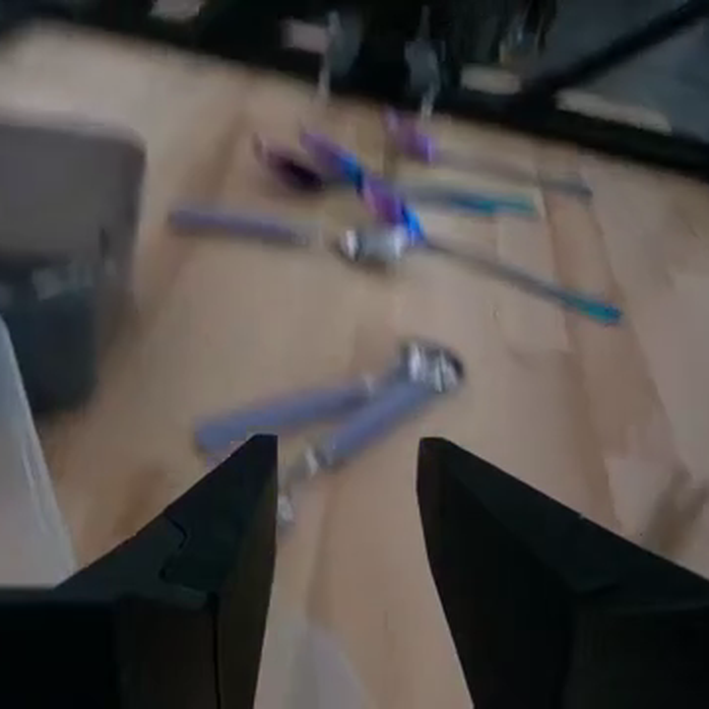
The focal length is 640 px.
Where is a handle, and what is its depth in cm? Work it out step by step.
Position in the image: (260, 227)
Edges: (170, 215), (310, 236)
Size in pixels = sqrt((310 - 170)**2 + (236 - 215)**2) = 142 px
Actual size ~ 9.7 cm
Distance from the camera = focal length * actual size / size in pixels = 640 * 9.7 / 142 = 43.7 cm
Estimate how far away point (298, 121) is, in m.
0.589
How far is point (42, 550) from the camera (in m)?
0.244
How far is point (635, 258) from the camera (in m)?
0.503
